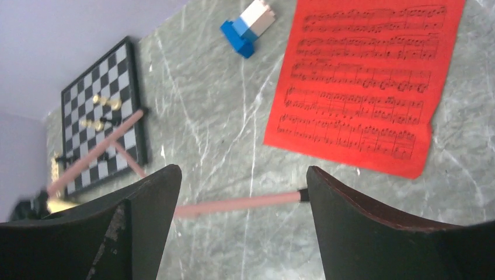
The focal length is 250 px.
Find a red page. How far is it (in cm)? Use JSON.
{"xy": [363, 74], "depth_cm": 33.1}
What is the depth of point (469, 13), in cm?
28.2
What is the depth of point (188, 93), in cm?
49.3
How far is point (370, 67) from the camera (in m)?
0.327
